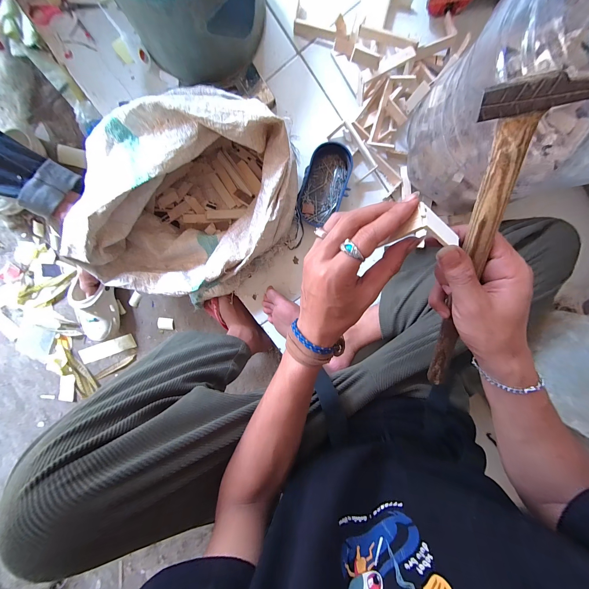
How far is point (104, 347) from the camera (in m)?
0.762
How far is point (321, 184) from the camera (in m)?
0.495
